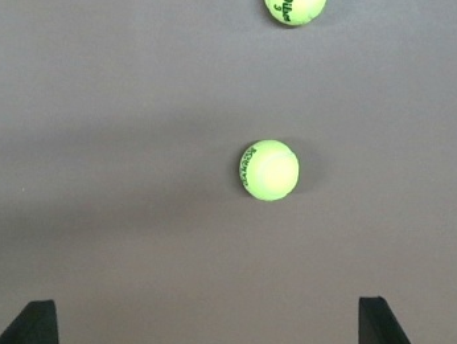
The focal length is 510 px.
Input: How far across, left or right, is the ball located at (270, 164) from the jaws, in cm?
Output: Right: 4.5 centimeters.
Input: From the tips of the fingers, how far forward along the approach axis is the ball located at (270, 164), in cm?
Output: 38.6 centimeters.
